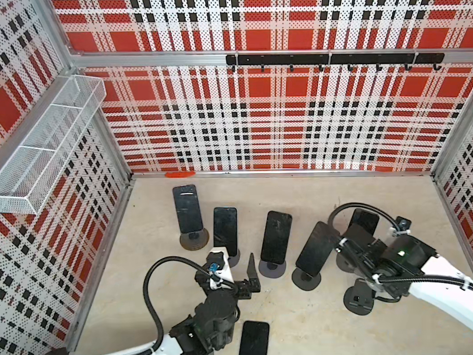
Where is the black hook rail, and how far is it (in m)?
(320, 59), 0.896 m
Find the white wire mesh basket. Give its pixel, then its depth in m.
(23, 186), 0.694 m
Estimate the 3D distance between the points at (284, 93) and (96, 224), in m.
0.745
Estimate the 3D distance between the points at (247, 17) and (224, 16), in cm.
6.0
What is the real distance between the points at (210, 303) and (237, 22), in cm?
70.5
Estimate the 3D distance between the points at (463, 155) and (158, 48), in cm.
102.6
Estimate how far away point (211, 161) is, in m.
1.265
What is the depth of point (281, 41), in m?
0.897
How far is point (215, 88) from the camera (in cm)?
101.2
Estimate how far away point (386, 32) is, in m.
0.878
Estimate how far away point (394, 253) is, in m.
0.519
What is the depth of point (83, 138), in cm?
101.5
